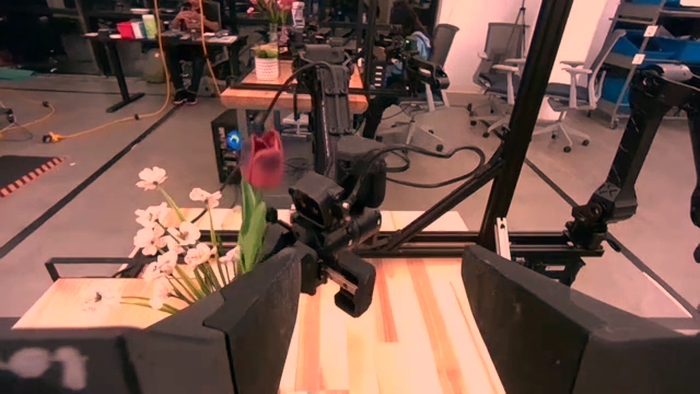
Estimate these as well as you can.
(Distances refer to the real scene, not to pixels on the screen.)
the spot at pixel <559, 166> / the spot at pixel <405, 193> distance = 1.64 metres
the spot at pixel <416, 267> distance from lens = 0.76 metres
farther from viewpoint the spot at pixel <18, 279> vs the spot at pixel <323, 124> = the spot at pixel <18, 279>
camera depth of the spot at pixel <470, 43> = 4.62 metres
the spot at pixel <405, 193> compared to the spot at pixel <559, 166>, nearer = the spot at pixel <405, 193>
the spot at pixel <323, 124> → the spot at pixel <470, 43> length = 4.80 metres
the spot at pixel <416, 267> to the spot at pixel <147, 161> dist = 2.85 metres
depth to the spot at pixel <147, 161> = 2.90 metres
